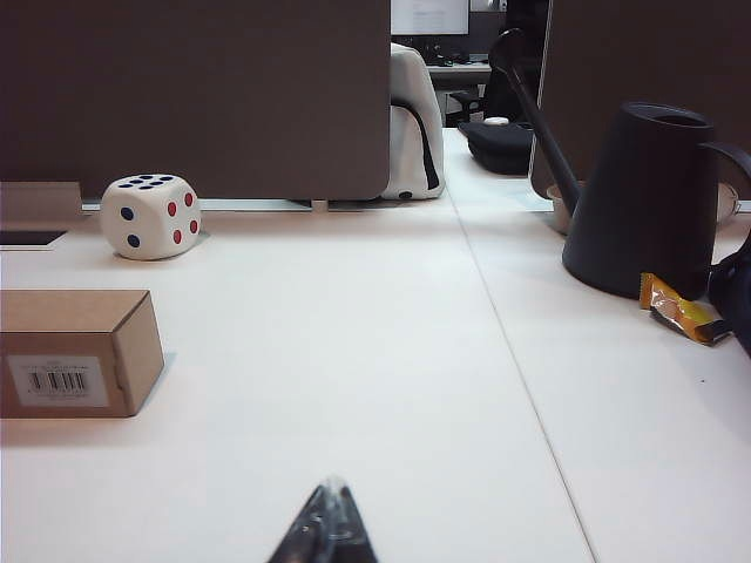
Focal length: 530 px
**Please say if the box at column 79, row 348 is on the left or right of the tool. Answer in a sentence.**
In the photo, the box at column 79, row 348 is found to the left of the gripper.

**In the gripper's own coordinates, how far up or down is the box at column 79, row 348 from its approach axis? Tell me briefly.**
Go 5.3 in down.

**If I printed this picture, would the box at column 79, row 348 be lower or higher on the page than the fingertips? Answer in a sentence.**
In the picture, the box at column 79, row 348 appears higher than the fingertips.

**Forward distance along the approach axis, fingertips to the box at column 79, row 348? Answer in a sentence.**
For the fingertips to be even with the box at column 79, row 348, the arm must advance 8.0 in.

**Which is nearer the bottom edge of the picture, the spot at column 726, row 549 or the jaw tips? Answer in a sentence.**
The spot at column 726, row 549 is nearer the bottom of the picture than the jaw tips.

